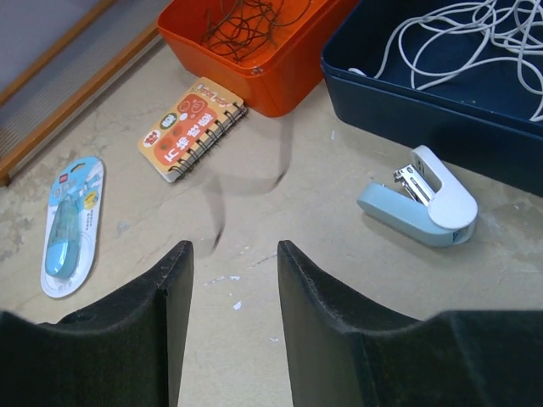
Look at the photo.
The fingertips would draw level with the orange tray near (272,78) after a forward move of 7.5 inches.
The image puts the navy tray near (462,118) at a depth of 8.3 inches.
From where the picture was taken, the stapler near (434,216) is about 8.5 inches away.
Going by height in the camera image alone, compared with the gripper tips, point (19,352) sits lower.
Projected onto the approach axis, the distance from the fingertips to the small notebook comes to 8.7 inches.
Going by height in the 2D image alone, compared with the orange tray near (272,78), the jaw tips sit lower.
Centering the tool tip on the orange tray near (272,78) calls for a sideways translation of 1.2 inches right.
